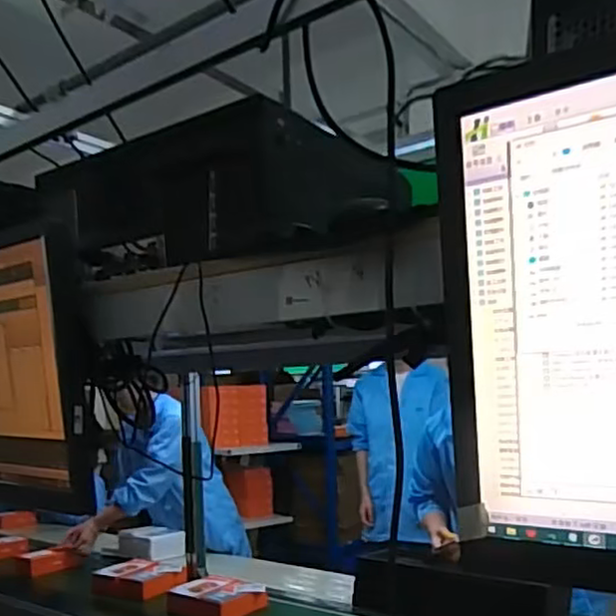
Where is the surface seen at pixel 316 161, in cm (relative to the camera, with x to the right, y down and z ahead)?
(0.7, -15.6, 81.6)

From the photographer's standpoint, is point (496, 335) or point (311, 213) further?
point (311, 213)

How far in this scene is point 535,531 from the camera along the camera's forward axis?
1.435 feet

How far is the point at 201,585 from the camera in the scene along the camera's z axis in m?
1.636

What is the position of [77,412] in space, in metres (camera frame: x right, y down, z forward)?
(-0.254, 0.114, 0.717)

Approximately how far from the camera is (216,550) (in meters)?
2.190

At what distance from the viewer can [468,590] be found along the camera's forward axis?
59.97 inches

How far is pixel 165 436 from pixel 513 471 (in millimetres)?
1915

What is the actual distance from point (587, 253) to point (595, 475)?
0.441 feet

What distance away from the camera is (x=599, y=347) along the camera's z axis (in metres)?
0.416

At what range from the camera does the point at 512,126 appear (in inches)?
17.19

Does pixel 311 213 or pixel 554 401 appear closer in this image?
pixel 554 401

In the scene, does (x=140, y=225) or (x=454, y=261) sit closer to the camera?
(x=454, y=261)

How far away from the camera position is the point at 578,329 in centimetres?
42.2

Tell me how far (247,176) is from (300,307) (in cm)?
25.3

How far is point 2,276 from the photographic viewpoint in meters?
0.776

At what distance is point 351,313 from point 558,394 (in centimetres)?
19.7

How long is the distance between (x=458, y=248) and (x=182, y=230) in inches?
17.48

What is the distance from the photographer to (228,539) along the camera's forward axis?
2250 millimetres

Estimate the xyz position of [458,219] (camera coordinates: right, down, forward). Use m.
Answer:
(0.093, -0.051, 0.454)

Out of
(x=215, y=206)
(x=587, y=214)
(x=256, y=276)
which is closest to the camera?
(x=587, y=214)

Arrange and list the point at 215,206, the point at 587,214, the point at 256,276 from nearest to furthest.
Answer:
the point at 587,214 → the point at 256,276 → the point at 215,206

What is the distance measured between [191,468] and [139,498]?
36.8cm
